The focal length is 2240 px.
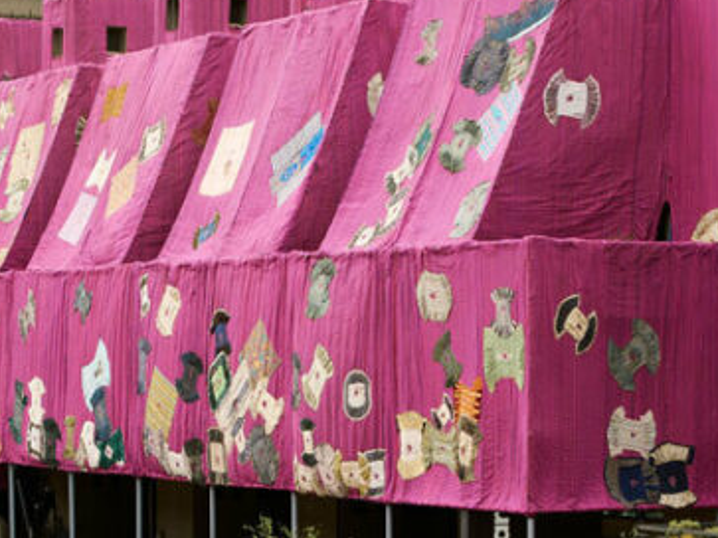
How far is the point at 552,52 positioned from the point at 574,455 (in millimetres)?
9765

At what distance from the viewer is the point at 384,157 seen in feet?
190

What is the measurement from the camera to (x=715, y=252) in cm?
5317

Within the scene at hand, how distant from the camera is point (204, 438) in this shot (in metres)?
61.6

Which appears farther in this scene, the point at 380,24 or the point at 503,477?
the point at 380,24

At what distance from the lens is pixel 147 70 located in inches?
2812

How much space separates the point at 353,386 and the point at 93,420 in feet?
48.7

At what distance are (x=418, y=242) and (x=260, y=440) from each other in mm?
8100

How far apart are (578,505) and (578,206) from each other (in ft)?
24.5

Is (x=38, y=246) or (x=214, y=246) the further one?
(x=38, y=246)

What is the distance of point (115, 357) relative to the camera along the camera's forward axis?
66.9m

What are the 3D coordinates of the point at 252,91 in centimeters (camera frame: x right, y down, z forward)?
(-313, -518, 6538)

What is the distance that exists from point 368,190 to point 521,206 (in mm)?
6105

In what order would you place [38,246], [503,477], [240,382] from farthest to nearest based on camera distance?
[38,246] → [240,382] → [503,477]

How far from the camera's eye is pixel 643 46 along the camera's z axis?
5446 centimetres

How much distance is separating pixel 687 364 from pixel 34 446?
1030 inches

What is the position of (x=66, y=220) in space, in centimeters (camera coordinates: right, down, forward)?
(-955, -158, 7287)

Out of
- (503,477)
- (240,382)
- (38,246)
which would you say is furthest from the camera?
(38,246)

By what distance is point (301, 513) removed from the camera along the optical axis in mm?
62762

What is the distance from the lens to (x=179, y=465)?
62.6 metres

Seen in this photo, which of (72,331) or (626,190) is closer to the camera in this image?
(626,190)

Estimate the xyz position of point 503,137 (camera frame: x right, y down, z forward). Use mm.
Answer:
(3435, -3130, 53242)

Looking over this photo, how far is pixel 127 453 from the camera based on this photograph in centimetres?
6580
